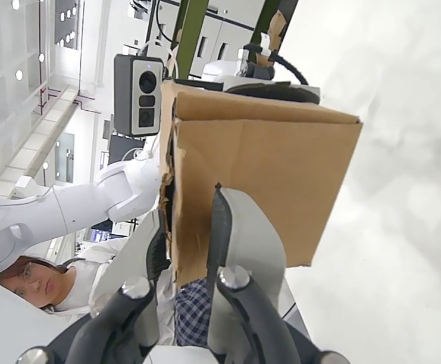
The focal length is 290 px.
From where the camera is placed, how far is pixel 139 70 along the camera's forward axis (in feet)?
0.782

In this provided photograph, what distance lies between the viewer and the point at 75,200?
1.624 ft

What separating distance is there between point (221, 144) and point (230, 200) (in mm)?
36

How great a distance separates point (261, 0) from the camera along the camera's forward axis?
1.147 metres

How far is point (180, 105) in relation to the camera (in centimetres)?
13.0

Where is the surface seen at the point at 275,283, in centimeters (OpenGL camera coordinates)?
(1.9, -3.4, -9.6)

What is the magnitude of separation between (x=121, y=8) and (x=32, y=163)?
3508 millimetres

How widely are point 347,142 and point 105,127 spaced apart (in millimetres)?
6670

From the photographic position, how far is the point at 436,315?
24.4 centimetres

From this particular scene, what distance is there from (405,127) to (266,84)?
21.4 cm

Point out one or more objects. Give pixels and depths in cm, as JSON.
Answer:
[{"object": "carton", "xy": [265, 178], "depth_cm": 14.8}]

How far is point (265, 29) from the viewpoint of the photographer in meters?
1.172

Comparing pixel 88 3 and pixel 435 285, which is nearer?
pixel 435 285

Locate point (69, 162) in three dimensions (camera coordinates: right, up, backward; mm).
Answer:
(-3289, 458, -5971)

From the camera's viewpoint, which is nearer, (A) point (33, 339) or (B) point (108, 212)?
(A) point (33, 339)

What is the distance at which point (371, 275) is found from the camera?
318 millimetres

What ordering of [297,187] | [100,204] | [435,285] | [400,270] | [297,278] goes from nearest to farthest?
[297,187] < [435,285] < [400,270] < [297,278] < [100,204]

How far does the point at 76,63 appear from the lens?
619.7 cm
